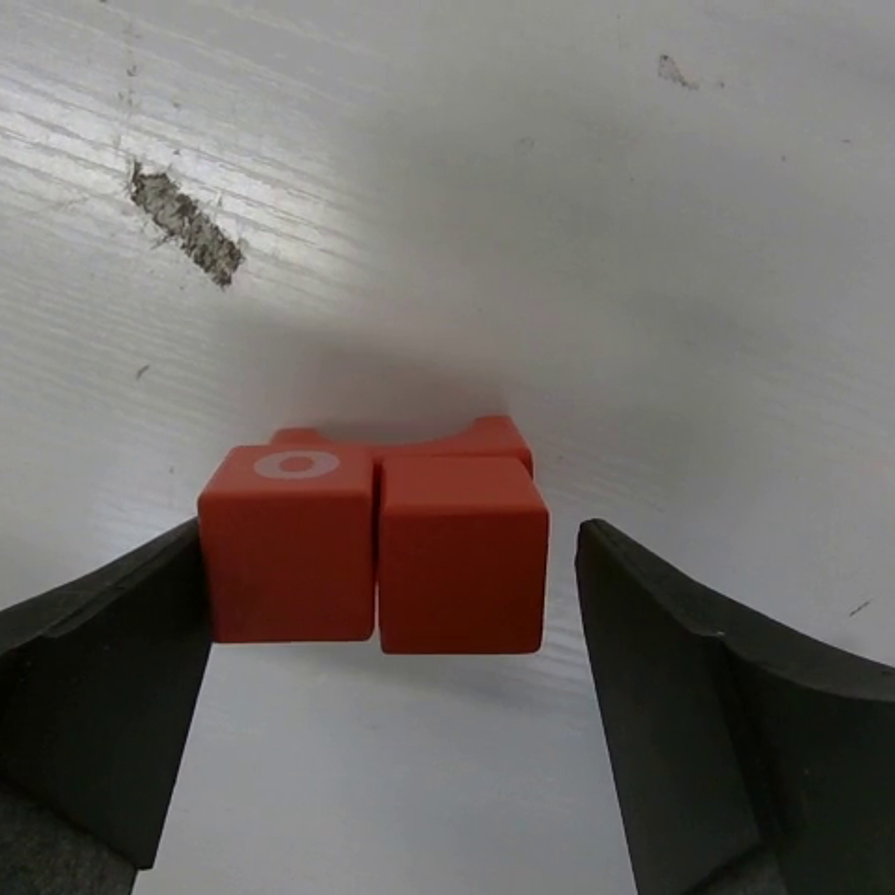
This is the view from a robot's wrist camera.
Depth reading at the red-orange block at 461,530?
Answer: About 4.9 inches
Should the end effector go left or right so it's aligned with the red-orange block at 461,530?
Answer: Right
